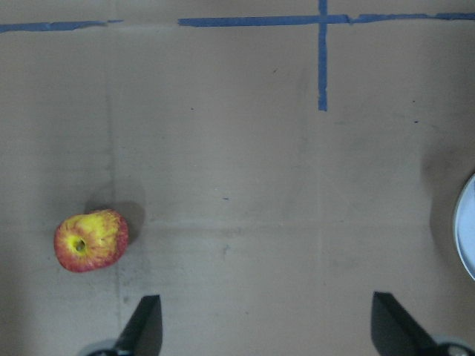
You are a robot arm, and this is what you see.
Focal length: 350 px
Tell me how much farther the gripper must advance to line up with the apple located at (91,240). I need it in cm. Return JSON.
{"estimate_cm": 18.7}
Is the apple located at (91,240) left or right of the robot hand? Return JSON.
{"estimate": "left"}
